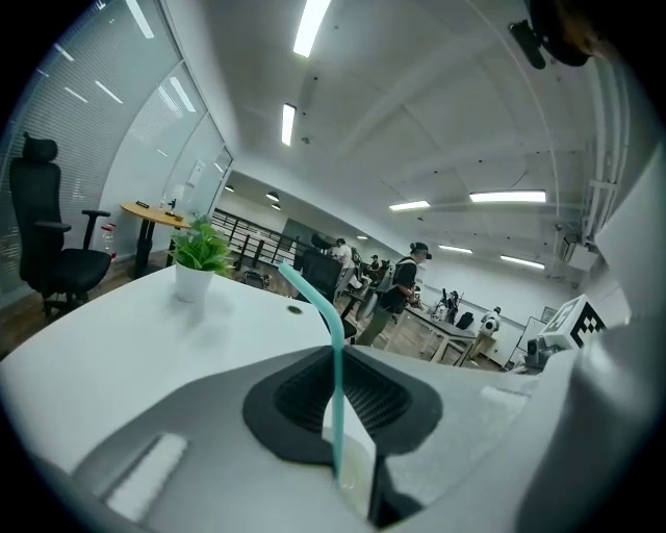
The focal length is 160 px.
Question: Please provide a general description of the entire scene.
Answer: The photo shows a bright indoor workspace through a wide-angle lens, with a white table in the foreground and a black office chair beside glass partitions on the left. In the background, people are present among desks and equipment. Long, bright lights are mounted on the white ceiling.

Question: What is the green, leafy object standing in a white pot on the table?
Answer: A potted plant

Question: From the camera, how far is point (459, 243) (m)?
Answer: 4.59 m

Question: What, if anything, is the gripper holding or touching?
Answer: The gripper appears to be holding a teal, bent object that resembles a drinking straw.

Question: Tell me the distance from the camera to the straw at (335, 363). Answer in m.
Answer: 0.10 m

